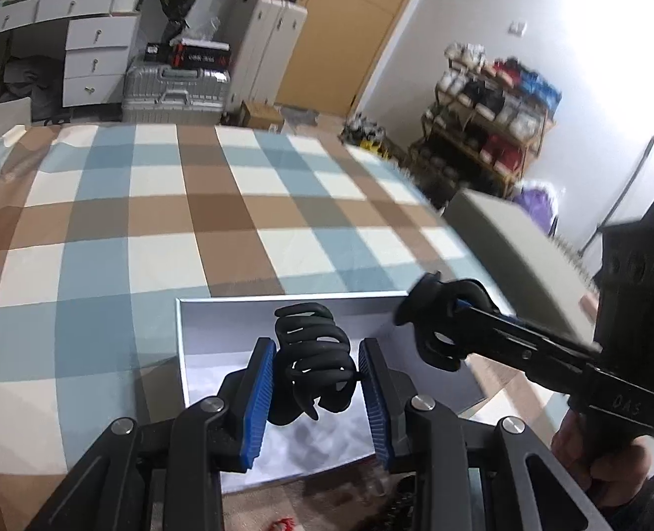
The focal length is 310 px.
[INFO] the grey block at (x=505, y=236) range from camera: 470 millimeters.
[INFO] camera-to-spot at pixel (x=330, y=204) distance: 394 millimeters.
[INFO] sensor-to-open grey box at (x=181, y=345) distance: 129 millimeters.
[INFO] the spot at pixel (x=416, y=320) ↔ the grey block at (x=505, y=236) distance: 432 millimeters.
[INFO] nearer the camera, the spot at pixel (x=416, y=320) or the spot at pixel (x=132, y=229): The spot at pixel (x=416, y=320).
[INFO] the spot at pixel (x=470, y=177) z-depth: 1464 millimeters.
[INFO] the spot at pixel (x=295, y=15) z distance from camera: 1128 millimeters.
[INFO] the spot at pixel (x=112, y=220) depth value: 232 millimeters.
